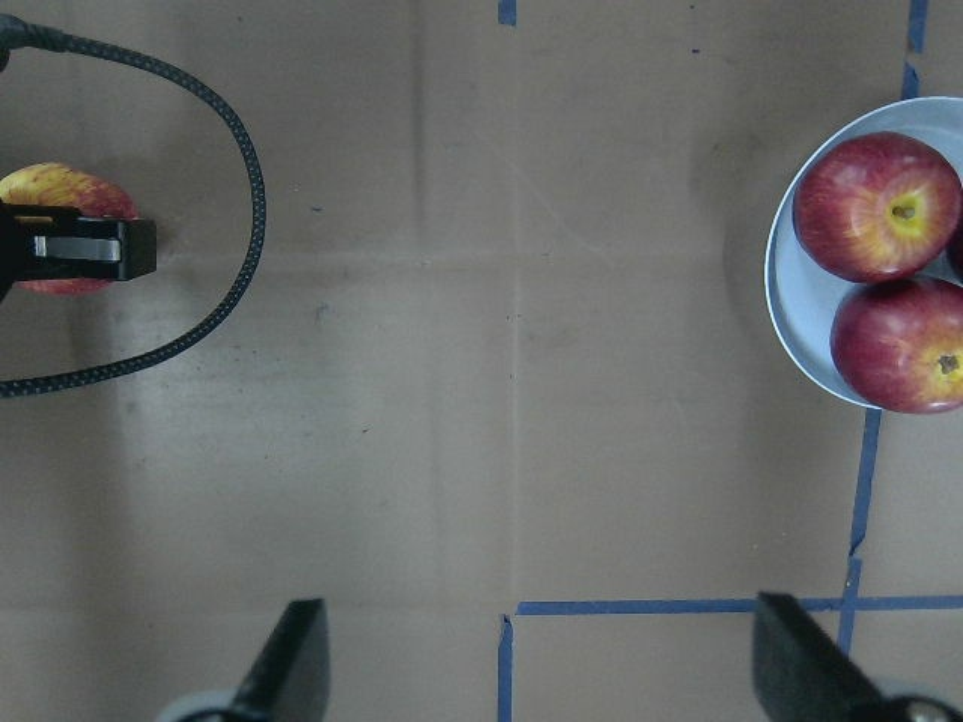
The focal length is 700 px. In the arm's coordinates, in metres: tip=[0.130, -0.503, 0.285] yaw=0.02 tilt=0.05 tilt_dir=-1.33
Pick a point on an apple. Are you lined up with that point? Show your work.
Apple: at (877, 206)
Spot straight below the gripper: (501, 384)
Error right in the picture ≈ 0.190 m
Error up in the picture ≈ 0.101 m
Picture right, in the arm's axes = (cos(yaw), sin(yaw)) = (cos(0.02), sin(0.02)) = (1.000, 0.020)
Picture up, in the arm's axes = (-sin(yaw), cos(yaw)) = (-0.020, 1.000)
Move = error right · picture right + error up · picture up = 0.190 · (1.000, 0.020) + 0.101 · (-0.020, 1.000) = (0.188, 0.105) m
Target = tip + move = (0.130, -0.503) + (0.188, 0.105) = (0.318, -0.398) m
Distance to move = √(0.188² + 0.105²) = 0.215 m
Lined up (within 0.02 m)? 0.215 ≥ 0.02, so no
